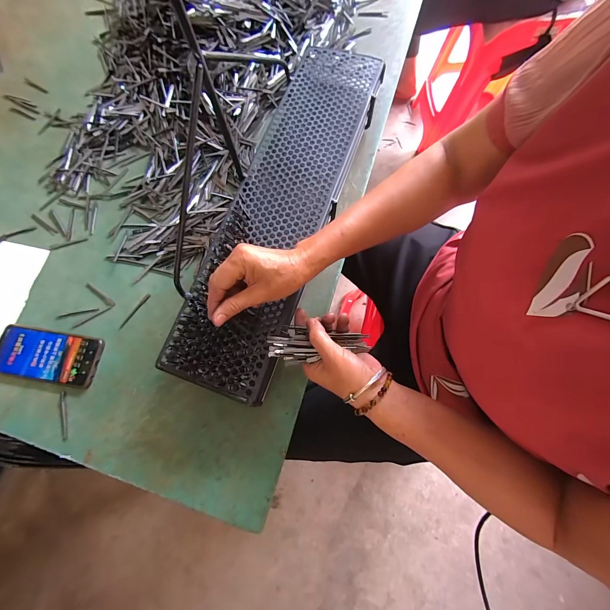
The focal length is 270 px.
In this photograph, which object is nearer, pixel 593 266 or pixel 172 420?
pixel 593 266

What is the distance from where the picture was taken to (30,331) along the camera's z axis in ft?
1.418

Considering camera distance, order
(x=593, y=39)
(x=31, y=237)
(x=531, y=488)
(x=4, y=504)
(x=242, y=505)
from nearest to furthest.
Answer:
(x=593, y=39) → (x=531, y=488) → (x=242, y=505) → (x=31, y=237) → (x=4, y=504)

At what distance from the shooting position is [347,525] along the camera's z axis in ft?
2.881

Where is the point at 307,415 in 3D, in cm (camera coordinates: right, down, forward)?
(0.4, 20.2, 49.9)

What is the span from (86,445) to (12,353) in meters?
0.196

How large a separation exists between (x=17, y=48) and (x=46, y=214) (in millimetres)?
462

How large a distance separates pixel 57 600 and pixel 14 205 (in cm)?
114.1

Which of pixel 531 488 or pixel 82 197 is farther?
pixel 82 197

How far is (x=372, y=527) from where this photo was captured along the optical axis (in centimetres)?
87.0

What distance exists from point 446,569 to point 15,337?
4.037 feet

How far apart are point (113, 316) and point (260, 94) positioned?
19.77 inches

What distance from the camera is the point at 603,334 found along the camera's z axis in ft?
0.574

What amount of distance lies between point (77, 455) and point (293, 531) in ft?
2.503

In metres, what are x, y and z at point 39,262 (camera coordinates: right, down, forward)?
(-0.467, -0.075, 0.478)

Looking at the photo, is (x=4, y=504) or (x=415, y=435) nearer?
(x=415, y=435)

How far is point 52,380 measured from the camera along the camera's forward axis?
1.356 feet

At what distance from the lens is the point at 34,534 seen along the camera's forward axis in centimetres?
89.8

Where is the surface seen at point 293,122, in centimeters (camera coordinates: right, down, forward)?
(-2.0, -30.5, 45.3)

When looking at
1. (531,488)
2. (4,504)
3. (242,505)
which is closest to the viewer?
(531,488)

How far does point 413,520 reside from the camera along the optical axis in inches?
34.45

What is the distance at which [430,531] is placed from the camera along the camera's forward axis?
0.864 meters

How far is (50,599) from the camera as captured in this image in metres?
0.833
